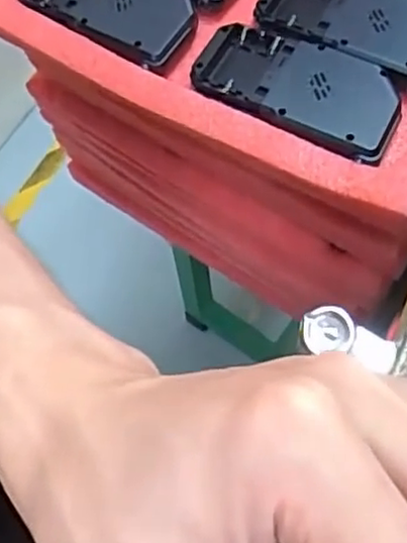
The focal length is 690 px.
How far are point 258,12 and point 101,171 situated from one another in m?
0.22

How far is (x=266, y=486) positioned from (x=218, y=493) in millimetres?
12

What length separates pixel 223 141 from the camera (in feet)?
1.20

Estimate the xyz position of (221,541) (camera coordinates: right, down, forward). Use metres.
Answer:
(0.004, 0.055, 0.154)

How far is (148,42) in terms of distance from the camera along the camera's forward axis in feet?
1.26

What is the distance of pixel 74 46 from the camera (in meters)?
0.40

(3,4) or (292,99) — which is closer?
(292,99)

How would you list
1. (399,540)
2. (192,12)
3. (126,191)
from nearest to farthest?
(399,540), (192,12), (126,191)

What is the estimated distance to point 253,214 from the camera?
1.491 feet

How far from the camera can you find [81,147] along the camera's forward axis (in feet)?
1.84

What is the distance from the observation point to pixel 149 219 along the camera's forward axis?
23.46 inches

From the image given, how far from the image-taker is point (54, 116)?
53.9cm

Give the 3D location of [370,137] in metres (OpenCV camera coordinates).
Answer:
(0.085, -0.068, 0.344)

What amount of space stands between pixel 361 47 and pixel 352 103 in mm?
44

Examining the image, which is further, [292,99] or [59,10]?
[59,10]

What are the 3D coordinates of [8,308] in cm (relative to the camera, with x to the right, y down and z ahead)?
(-6.2, 1.1, 23.0)

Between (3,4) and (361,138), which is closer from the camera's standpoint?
(361,138)

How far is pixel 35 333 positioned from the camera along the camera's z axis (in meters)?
0.22

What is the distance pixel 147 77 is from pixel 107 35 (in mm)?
39

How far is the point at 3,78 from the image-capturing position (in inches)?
43.33

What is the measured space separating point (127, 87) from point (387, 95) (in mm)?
144

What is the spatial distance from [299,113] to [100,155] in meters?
0.23

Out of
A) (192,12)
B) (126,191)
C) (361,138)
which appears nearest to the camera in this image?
(361,138)
